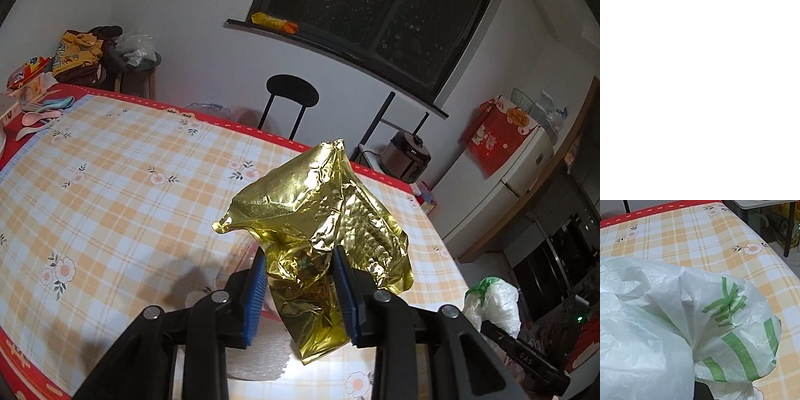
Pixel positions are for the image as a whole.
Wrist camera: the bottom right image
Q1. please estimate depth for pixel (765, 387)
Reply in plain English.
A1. Relative to the camera, pixel (765, 387) sits at a depth of 21.8 cm.

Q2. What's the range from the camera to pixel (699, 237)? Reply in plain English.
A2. The depth of pixel (699, 237) is 42.0 cm.

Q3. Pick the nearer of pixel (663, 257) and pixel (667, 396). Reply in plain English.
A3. In this photo, of pixel (663, 257) and pixel (667, 396), the one closer to the camera is pixel (667, 396).

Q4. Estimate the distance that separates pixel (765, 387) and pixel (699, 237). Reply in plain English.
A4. The straight-line distance between pixel (765, 387) and pixel (699, 237) is 29.4 cm.

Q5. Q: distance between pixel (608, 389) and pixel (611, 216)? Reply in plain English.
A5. As the crow flies, pixel (608, 389) to pixel (611, 216) is 142.5 cm.

